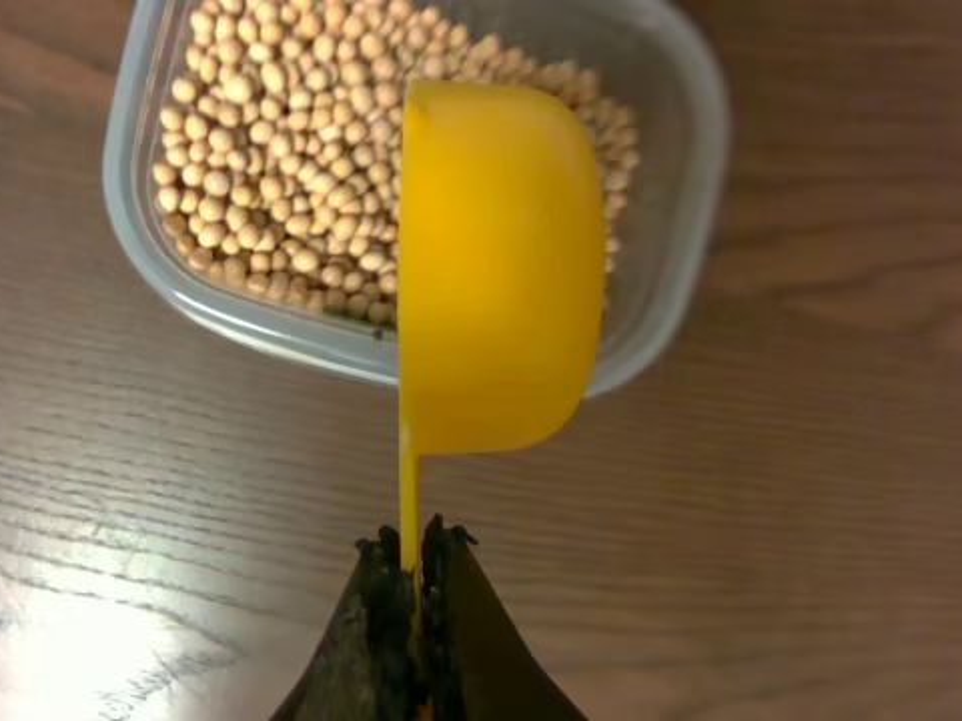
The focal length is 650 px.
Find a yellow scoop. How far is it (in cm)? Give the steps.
Location: (504, 197)
Edges: (399, 324), (597, 329)
Size in pixels = sqrt((597 - 399)**2 + (329 - 324)**2) = 198 px
Real size ~ 3.1 cm
Distance from the camera = focal length * real size / size in pixels = 650 * 3.1 / 198 = 10.2 cm
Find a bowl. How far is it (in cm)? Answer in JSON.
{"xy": [632, 39], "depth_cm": 18.2}
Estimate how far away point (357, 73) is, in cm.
18.3
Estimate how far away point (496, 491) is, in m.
0.254
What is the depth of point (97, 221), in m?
0.231
